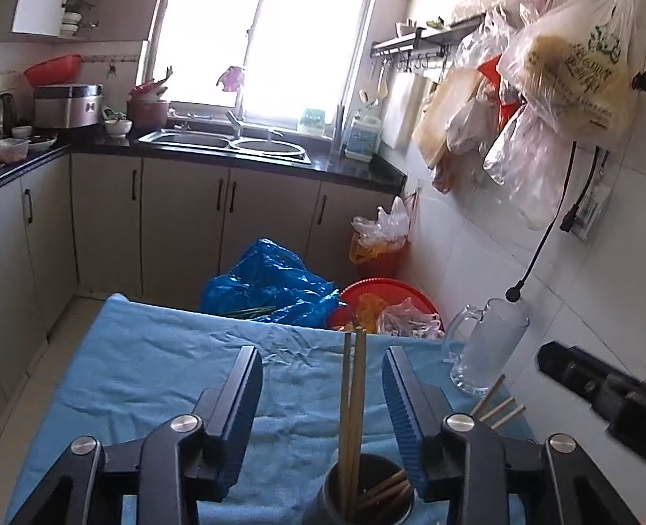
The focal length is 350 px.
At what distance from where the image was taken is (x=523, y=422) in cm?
48.2

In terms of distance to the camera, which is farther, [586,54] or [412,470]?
[586,54]

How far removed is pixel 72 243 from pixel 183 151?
28.15 inches

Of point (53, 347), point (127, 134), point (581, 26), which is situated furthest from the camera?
point (127, 134)

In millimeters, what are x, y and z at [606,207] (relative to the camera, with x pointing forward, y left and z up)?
(497, -534, 105)

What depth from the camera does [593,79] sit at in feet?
1.24

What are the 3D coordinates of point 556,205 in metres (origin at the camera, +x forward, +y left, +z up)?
(0.608, -0.484, 0.118)

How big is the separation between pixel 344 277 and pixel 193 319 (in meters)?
1.11

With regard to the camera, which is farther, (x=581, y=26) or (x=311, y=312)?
(x=311, y=312)

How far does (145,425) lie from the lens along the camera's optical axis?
347mm

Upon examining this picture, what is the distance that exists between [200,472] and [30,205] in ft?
4.45

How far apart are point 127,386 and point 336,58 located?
6.180 feet

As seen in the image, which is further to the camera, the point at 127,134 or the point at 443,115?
the point at 127,134

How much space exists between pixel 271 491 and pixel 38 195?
1288mm

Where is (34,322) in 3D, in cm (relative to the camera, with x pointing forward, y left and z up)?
(102.8, 113.8, -23.4)

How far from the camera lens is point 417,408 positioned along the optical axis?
83 mm

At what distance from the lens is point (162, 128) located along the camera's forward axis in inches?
61.19

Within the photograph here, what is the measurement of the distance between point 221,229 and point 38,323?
2.954 feet

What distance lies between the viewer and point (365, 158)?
5.819ft

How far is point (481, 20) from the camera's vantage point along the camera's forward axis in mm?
704

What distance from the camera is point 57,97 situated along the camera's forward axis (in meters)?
1.01

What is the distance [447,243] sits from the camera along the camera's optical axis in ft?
3.48

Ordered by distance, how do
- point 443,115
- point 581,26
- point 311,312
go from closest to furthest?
1. point 581,26
2. point 311,312
3. point 443,115
